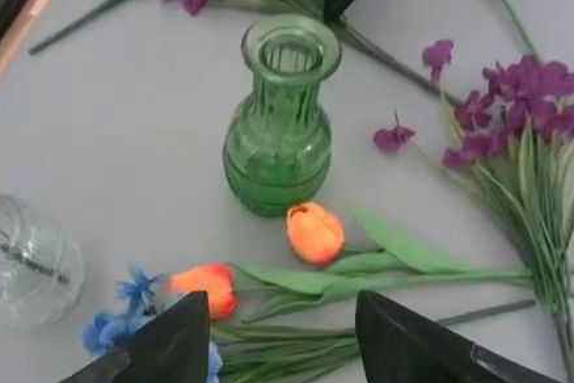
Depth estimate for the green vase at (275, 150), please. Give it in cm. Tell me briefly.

In this image, the depth of the green vase at (275, 150) is roughly 24.7 centimeters.

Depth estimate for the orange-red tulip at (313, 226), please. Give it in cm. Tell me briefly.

In this image, the depth of the orange-red tulip at (313, 226) is roughly 28.0 centimeters.

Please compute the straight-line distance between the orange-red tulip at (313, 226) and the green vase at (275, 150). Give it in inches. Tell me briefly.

Straight-line distance, the orange-red tulip at (313, 226) to the green vase at (275, 150): 2.4 inches.

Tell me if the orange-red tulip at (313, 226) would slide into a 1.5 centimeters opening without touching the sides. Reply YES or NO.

NO

